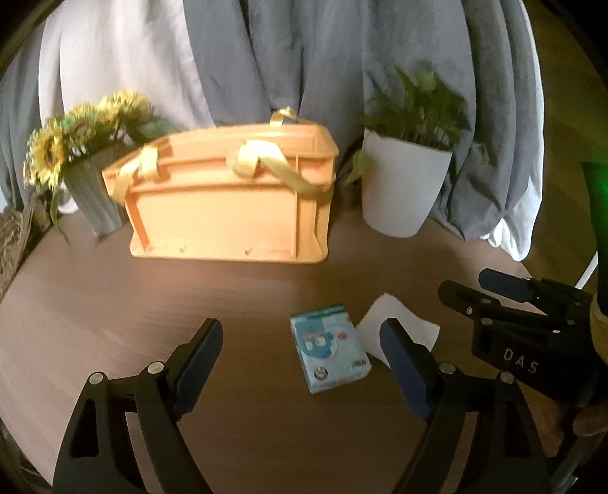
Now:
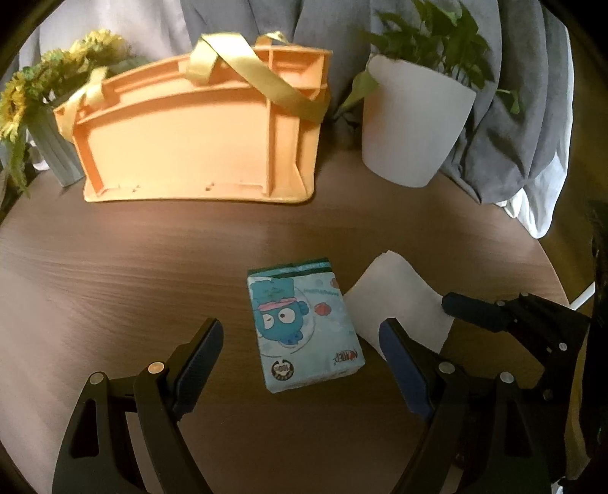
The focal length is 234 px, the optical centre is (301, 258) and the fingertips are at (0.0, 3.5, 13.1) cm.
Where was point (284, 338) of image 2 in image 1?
[320, 355]
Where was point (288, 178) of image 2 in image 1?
[309, 245]
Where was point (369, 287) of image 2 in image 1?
[372, 320]
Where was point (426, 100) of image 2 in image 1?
[410, 169]
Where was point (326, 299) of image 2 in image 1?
[344, 329]
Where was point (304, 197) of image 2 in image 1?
[321, 258]
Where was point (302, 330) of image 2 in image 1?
[331, 349]
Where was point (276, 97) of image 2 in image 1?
[300, 190]
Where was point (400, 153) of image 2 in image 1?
[392, 212]
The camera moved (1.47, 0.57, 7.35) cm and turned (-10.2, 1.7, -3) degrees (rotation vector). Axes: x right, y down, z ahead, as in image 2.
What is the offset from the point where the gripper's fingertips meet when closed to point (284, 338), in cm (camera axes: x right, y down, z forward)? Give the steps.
Match in image 1: (320, 355)
Lens distortion: too large to triangulate
Depth by eye ≈ 11.2 cm
Right of the camera ≈ -0.8 cm
Down from the camera ≈ 4.0 cm
From the fingertips = (right, down, depth) − fingertips = (-0.8, 4.0, 11.2) − (0.0, 3.5, 13.1) = (-0.8, 0.5, -1.9) cm
Between the fingers? yes
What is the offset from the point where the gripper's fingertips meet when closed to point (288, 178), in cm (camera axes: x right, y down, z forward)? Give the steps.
Match in image 1: (309, 245)
Lens distortion: too large to triangulate
Depth by eye ≈ 20.0 cm
Right of the camera ≈ -1.1 cm
Down from the camera ≈ -7.1 cm
From the fingertips = (right, down, depth) − fingertips = (-1.1, -7.1, 20.0) − (0.0, 3.5, 13.1) = (-1.1, -10.6, 6.9) cm
Between the fingers? no
